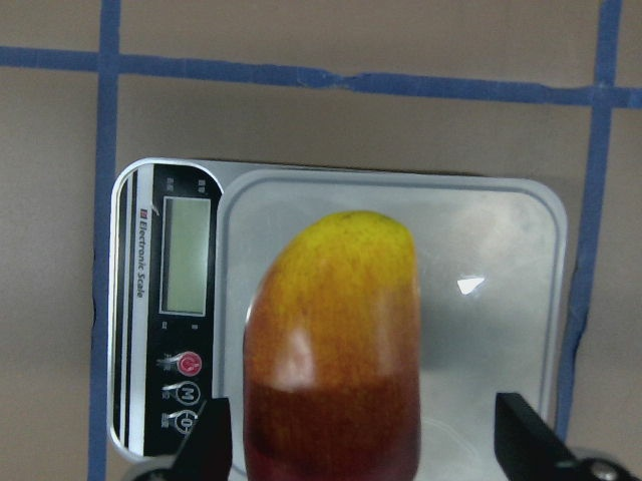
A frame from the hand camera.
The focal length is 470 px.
Operator: Report the depth value at point (292, 348). Answer in cm.
Robot: 14.9 centimetres
Operator: Report the depth value at point (366, 424). Answer in cm.
Robot: 15.0 centimetres
Operator: Report the depth value at point (548, 27). Answer in cm.
Robot: 22.3 centimetres
